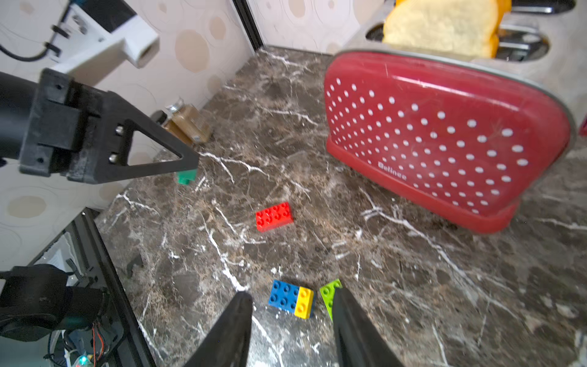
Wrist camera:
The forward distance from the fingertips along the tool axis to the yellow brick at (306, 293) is 0.127 metres.
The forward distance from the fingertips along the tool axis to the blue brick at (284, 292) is 0.138 metres.
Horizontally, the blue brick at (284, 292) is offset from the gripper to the left.
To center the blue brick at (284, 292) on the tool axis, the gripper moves 0.014 metres left and 0.178 metres down.
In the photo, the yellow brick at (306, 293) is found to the right of the gripper.
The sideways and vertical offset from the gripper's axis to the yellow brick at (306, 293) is 0.018 metres right and 0.166 metres down.
